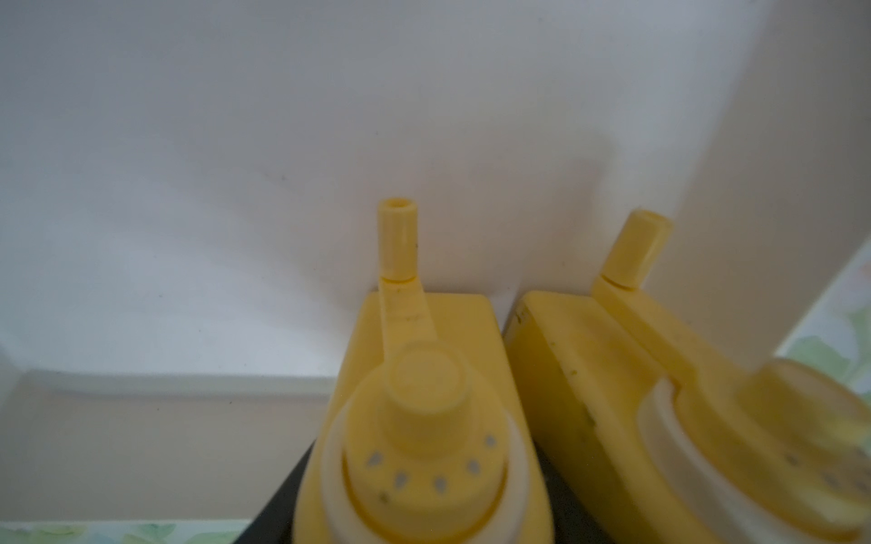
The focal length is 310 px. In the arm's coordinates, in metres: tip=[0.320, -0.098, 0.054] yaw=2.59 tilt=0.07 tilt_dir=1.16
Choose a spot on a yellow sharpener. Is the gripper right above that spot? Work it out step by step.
Yellow sharpener: at (414, 330)
Where the gripper would land: (425, 340)
Gap right in the picture ≈ -0.004 m
Gap up in the picture ≈ 0.040 m
Picture right, in the arm's axes = (cos(yaw), sin(yaw)) = (cos(2.59), sin(2.59)) = (-0.852, 0.524)
Picture up, in the arm's axes = (-sin(yaw), cos(yaw)) = (-0.524, -0.852)
Move = gap right × picture right + gap up × picture up = -0.004 × (-0.852, 0.524) + 0.040 × (-0.524, -0.852) = (-0.018, -0.036) m
Goal = tip + move = (0.320, -0.098) + (-0.018, -0.036) = (0.302, -0.134) m
Distance to move = √((-0.018)² + (-0.036)²) = 0.040 m
Lined up (within 0.02 m)? 0.040 ≥ 0.02, so no
